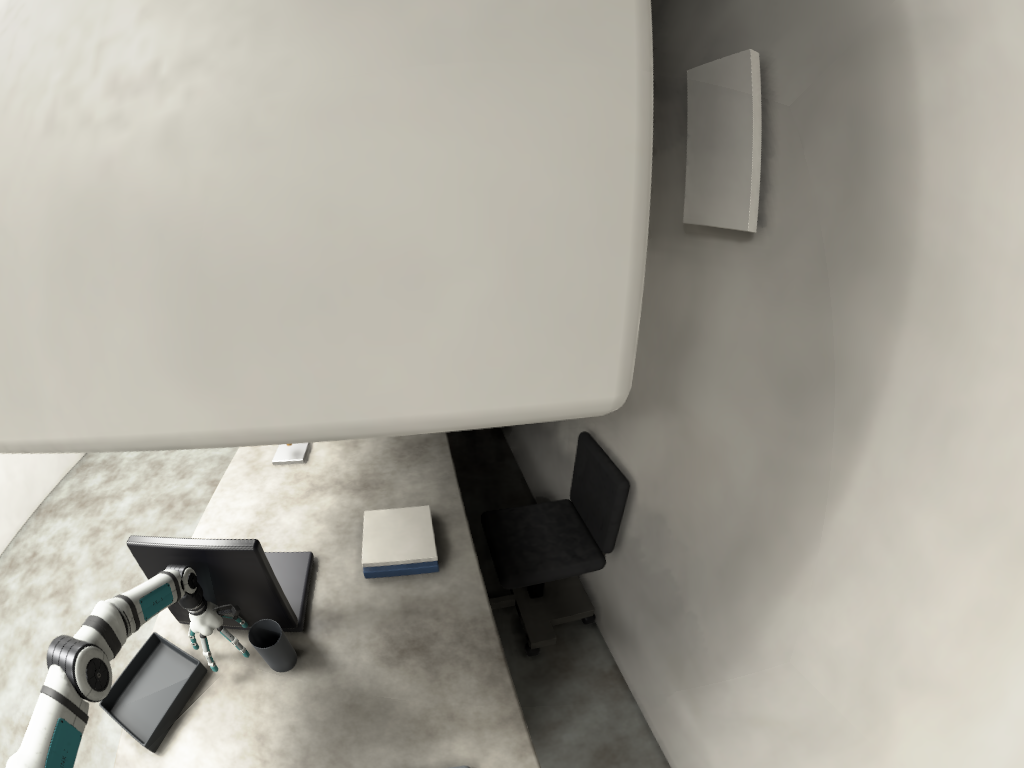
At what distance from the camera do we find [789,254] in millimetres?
722

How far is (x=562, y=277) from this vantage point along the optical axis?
29.6 centimetres

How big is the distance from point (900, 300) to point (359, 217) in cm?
81.0

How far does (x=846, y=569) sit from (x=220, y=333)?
1050 millimetres

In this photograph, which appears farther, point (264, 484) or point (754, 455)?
point (264, 484)

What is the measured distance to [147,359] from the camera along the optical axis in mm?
231

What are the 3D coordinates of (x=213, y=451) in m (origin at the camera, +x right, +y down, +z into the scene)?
(-2.811, 0.636, 3.127)

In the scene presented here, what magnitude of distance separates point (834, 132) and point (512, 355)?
821mm

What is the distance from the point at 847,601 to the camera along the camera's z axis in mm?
568

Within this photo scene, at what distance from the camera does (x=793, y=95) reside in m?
0.585

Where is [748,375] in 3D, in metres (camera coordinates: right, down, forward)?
(0.581, -0.021, 0.896)

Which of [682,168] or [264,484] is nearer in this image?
[682,168]

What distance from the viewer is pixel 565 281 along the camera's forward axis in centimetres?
29.7

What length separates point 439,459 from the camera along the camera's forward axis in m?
1.786

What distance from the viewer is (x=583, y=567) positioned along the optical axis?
160.1cm

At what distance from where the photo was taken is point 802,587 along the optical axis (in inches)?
27.48

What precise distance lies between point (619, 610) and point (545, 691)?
0.517 m

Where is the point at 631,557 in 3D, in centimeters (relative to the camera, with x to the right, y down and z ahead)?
(48.5, 70.4, 151.9)

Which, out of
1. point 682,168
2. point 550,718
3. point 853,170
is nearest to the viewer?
point 853,170

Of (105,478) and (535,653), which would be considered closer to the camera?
(535,653)

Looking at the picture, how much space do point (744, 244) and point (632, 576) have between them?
1.308m

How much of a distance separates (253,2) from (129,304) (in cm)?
24.0

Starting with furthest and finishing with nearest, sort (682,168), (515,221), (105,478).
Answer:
(105,478) → (682,168) → (515,221)
